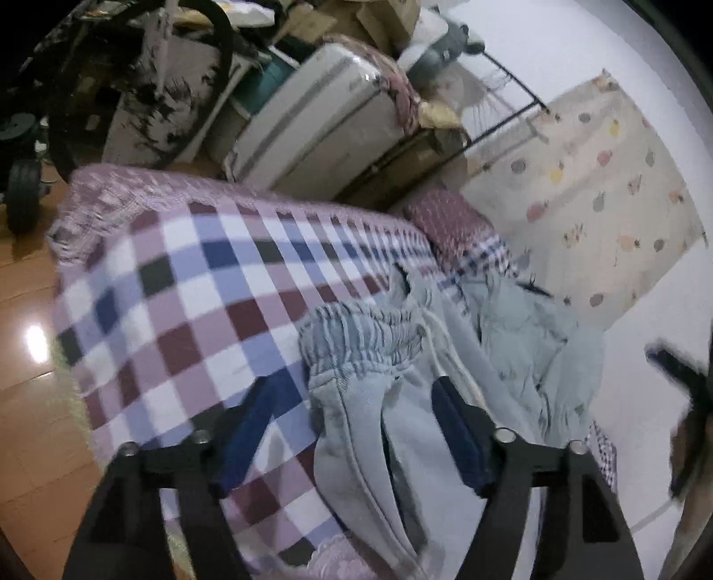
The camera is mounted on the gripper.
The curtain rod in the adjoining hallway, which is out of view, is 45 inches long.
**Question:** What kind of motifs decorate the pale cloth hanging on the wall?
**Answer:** Small, scattered fruit-like motifs

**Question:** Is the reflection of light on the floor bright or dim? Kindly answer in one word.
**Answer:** Bright

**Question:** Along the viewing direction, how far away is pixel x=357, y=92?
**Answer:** 0.617 m

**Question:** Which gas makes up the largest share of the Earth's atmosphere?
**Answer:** Nitrogen makes up the largest share of the Earth's atmosphere.

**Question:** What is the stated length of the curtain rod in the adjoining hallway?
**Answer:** 45 inches

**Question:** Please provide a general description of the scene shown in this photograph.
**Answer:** The photograph shows a tilted view of a cluttered room, with light blue-grey clothing lying on a bed covered in a plaid fabric. Boxes and other belongings are piled beyond the bed, and a pale patterned cloth hangs on the white wall. Dark gripper fingers are visible at the bottom of the frame.

